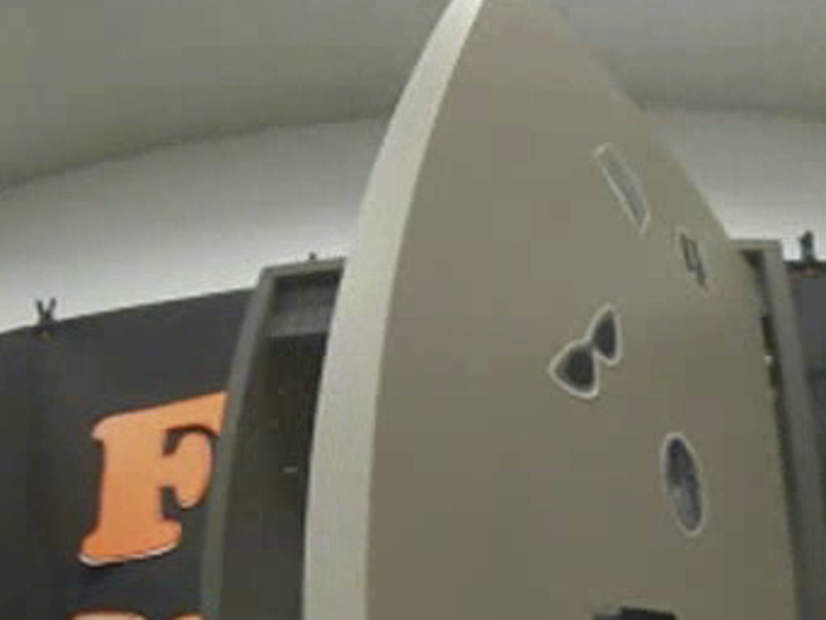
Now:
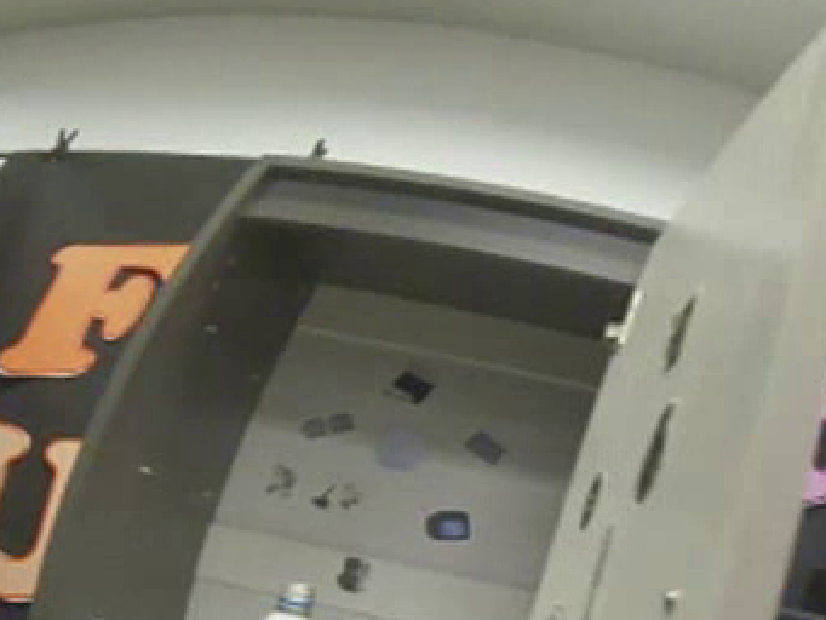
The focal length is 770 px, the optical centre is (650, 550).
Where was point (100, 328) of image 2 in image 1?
[173, 495]
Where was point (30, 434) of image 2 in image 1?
[145, 618]
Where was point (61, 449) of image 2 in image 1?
out of view
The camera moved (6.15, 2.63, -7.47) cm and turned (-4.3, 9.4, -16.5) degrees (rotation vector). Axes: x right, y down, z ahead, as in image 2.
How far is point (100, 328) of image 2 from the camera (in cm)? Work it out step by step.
In image 1: (173, 495)
Lens distortion: too large to triangulate
Depth by eye ≈ 87.4 cm
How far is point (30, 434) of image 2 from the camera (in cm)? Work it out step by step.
In image 1: (145, 618)
Lens distortion: too large to triangulate
Depth by eye ≈ 84.4 cm
